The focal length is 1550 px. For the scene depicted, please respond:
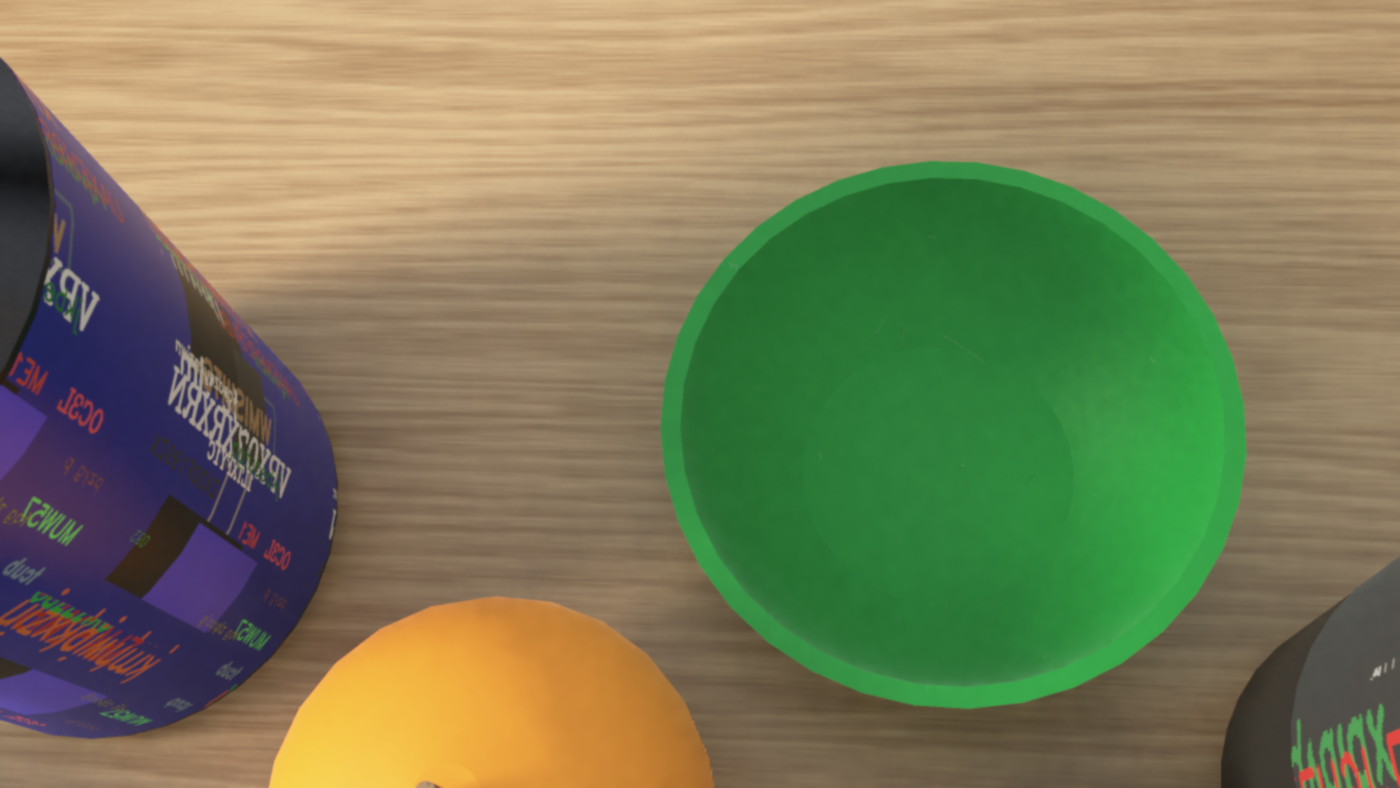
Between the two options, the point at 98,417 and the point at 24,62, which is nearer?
the point at 98,417

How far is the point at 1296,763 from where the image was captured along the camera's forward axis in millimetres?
197

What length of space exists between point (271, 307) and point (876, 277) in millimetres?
109

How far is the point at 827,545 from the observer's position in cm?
25.1

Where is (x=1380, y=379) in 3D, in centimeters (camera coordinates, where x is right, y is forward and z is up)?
(11.3, 25.7, 0.2)

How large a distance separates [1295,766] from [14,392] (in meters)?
0.16

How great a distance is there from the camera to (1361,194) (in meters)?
0.27

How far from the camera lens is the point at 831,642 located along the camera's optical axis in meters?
0.23

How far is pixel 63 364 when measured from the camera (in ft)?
0.56

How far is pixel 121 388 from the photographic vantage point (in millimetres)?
183

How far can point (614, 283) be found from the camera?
27.5cm

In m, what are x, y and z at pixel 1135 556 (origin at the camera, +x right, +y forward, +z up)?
(0.066, 0.235, -0.025)

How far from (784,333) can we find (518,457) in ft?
0.17

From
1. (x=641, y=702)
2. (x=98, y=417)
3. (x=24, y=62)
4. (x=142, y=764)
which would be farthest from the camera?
(x=24, y=62)

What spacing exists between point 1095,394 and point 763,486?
5.6 centimetres

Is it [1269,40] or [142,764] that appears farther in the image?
[1269,40]

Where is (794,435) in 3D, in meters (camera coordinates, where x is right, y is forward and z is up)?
(0.016, 0.256, -0.007)

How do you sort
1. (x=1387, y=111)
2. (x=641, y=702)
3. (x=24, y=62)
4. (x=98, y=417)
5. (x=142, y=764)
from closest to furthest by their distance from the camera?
(x=98, y=417)
(x=641, y=702)
(x=142, y=764)
(x=1387, y=111)
(x=24, y=62)

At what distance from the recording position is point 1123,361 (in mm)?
247

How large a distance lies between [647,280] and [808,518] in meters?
0.05

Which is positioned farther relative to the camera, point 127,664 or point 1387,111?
point 1387,111

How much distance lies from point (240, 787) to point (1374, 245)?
0.689 feet

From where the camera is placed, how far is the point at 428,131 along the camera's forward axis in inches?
11.38
